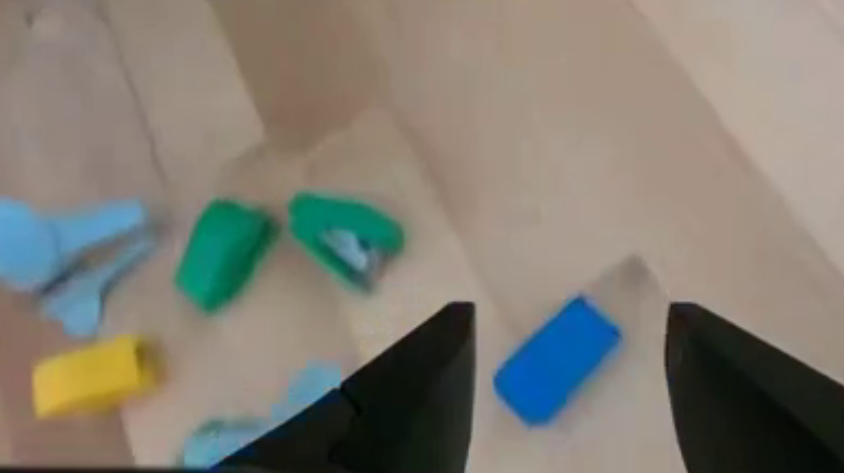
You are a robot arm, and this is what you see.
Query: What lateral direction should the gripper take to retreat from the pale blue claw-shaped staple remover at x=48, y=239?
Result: Right
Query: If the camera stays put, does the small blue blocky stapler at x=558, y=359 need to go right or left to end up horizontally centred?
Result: Left
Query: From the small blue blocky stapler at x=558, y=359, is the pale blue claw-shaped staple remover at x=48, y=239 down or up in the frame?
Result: Up
